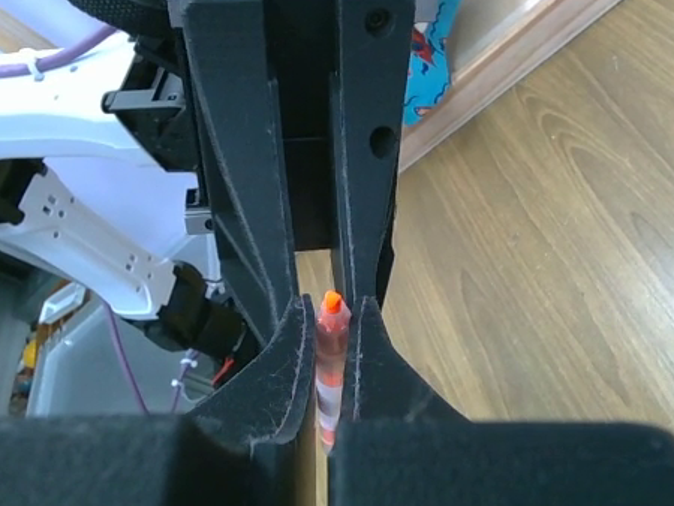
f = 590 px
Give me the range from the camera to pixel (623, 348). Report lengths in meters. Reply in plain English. The camera sees pixel (623, 348) at a depth of 0.417 meters.
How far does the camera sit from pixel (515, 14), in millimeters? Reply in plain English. From where the picture was taken, pixel (515, 14) is about 649 millimeters away.
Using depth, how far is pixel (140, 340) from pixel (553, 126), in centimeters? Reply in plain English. The distance separating pixel (140, 340) and pixel (553, 126) is roughly 67.1 centimeters.
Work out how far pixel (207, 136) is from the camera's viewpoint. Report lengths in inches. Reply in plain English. From the viewpoint of this photo, pixel (207, 136) is 6.9 inches away.
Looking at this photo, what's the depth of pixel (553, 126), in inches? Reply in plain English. The depth of pixel (553, 126) is 21.7 inches.
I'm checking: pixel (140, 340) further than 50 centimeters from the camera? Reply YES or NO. YES
